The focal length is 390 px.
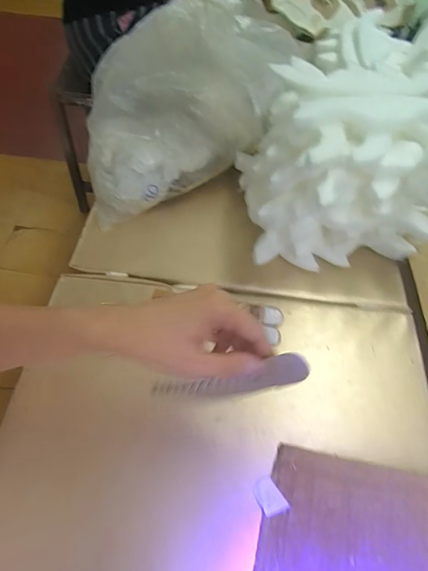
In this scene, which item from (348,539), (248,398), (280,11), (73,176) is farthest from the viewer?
(73,176)

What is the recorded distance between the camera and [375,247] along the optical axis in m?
0.524

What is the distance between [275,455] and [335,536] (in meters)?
0.078

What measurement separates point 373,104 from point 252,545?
456 mm

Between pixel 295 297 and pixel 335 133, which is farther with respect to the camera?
pixel 295 297

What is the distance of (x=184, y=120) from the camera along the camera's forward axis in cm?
50.9

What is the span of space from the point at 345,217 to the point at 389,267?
0.410 ft

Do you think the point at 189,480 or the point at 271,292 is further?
the point at 271,292

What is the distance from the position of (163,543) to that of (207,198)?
41.7 cm

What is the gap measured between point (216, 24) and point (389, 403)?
45.7cm

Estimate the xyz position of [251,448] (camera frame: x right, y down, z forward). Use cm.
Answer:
(3.6, 15.8, 39.3)

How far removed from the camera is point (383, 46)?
22.72 inches

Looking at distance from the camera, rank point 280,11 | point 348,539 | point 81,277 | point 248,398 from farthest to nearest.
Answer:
point 280,11 → point 81,277 → point 248,398 → point 348,539

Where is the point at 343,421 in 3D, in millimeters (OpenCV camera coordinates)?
(132, 139, 414)

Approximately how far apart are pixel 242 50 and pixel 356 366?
39.5 centimetres

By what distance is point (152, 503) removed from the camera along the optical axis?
1.203ft

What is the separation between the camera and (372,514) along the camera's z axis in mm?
341

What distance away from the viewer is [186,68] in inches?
18.47

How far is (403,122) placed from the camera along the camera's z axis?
42.7cm

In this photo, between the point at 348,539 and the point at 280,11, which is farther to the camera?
the point at 280,11

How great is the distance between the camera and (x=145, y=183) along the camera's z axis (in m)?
0.518

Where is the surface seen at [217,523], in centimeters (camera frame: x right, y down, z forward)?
(0.2, 20.9, 36.0)

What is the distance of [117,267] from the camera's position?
1.675ft
